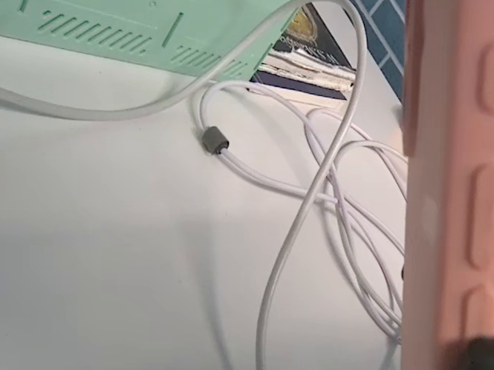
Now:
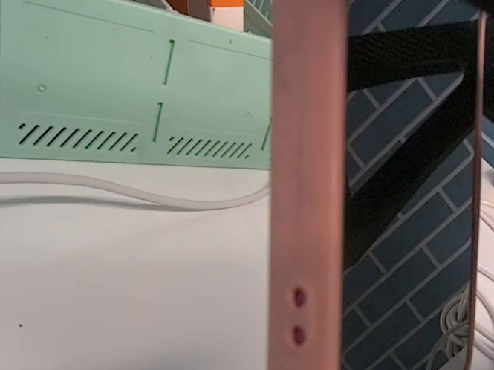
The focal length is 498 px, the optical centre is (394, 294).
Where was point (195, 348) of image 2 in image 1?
[74, 312]
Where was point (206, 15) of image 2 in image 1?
out of view
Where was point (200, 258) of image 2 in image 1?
[81, 190]
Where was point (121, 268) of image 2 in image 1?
out of view
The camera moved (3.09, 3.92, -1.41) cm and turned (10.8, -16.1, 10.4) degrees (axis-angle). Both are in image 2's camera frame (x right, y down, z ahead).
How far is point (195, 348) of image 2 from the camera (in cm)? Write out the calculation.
Match in image 1: (74, 312)
Lens distortion: small
Corrected for the turn = (74, 312) rotated by (-10.8, 16.1, -10.4) degrees = (254, 441)
Disparity in y = 441 − 348 = 93 px
Pixels from centre = 441 − 294 = 147 px
Depth = (focal length × move down − pixels from centre × move ahead) ÷ disparity = (498 × 3.92 − 147 × (-1.41)) ÷ 93 = (1952.16 − (-207.27)) ÷ 93 = 2159.43 ÷ 93 = 23.2 cm
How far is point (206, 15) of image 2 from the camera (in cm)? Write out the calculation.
Match in image 1: out of view, so can't triangulate
Depth by eye ≈ 29.1 cm
